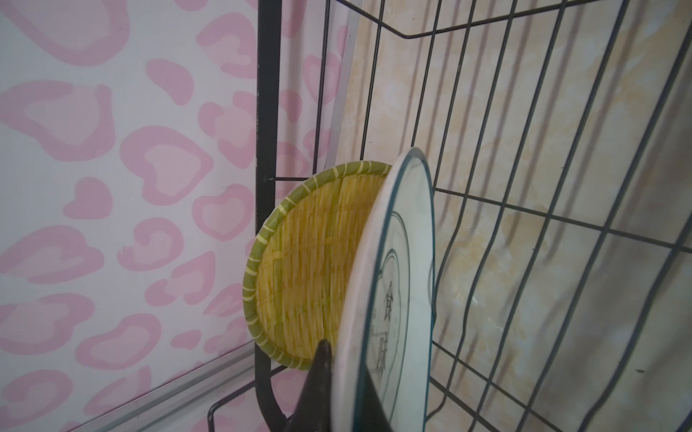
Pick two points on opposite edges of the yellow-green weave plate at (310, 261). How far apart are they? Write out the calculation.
True span ≈ 14.7 cm
Edge pixels: (273, 359), (334, 167)
Apparent span = √((334 - 273)² + (359 - 167)²) = 201 px
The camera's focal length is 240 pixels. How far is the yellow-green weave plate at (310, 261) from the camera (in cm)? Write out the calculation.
Depth = focal length × true span / apparent span = 240 × 14.7 / 201 = 17.6 cm
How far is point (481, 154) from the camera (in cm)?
20.0
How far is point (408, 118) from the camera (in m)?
0.244
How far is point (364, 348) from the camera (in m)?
0.065
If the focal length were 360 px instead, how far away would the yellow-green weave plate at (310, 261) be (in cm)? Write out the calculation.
Depth = focal length × true span / apparent span = 360 × 14.7 / 201 = 26.3 cm
